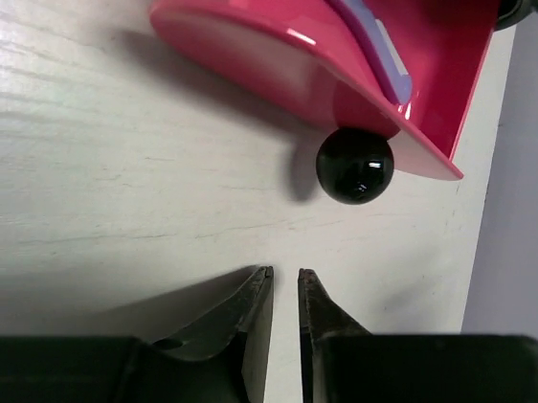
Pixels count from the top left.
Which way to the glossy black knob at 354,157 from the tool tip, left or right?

Right.

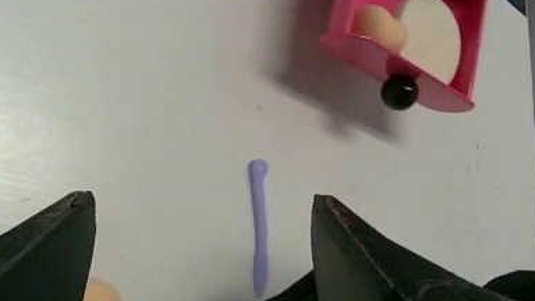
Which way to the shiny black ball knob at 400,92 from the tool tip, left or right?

Right.

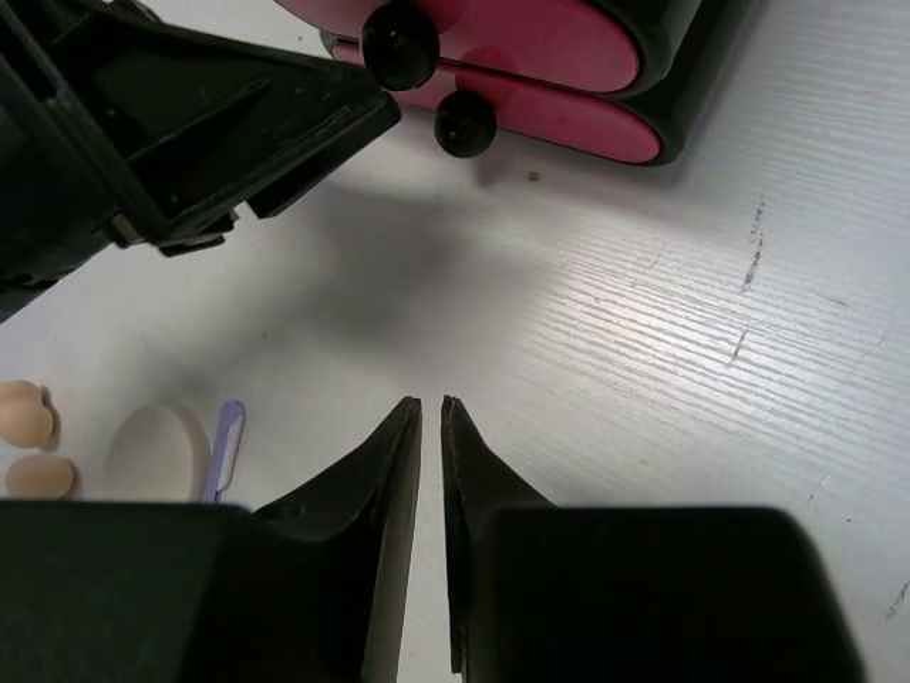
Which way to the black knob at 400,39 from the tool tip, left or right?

Left.

